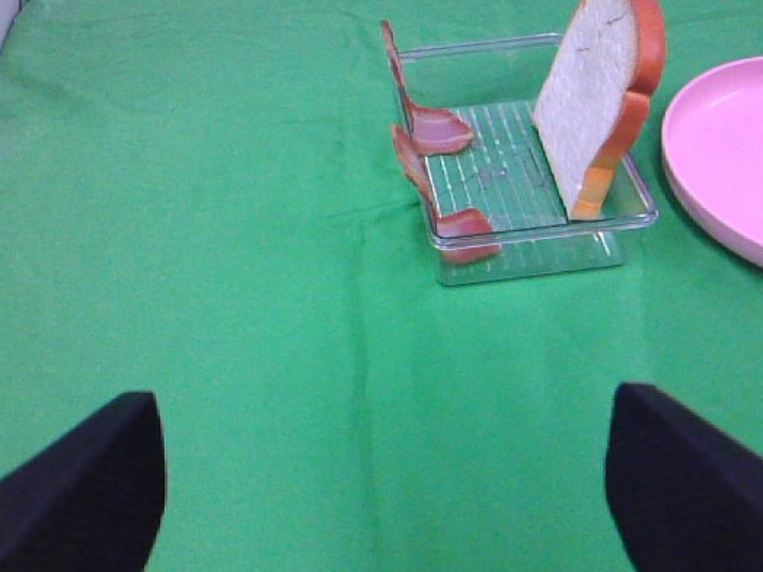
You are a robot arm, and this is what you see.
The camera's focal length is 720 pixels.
the bacon @ 422,122 left/right of gripper ... right
approach-axis distance from the jaw tips to the bacon @ 422,122 ... 437mm
